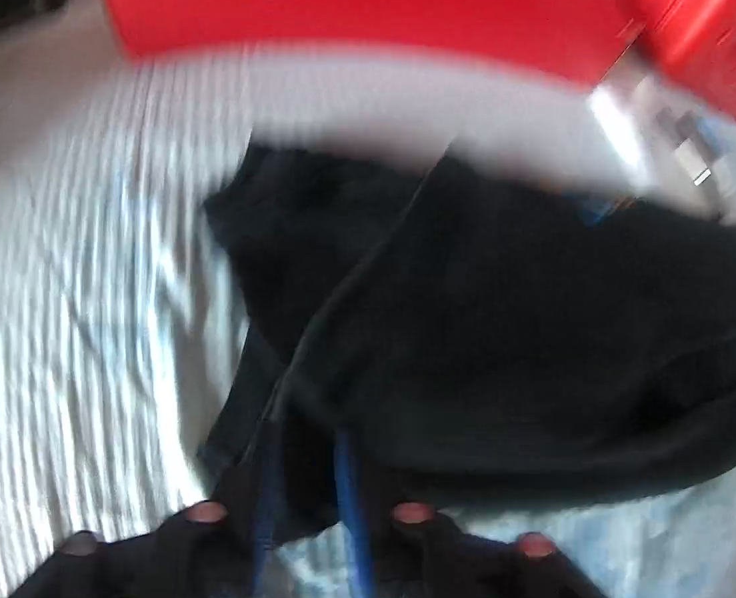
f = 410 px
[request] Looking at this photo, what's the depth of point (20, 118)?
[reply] Somewhere near 176 millimeters.
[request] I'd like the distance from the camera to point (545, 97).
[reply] Somewhere near 266 millimeters.
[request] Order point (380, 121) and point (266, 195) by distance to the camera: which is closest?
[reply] Looks like point (266, 195).
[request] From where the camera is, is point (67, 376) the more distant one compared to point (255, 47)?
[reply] Nope
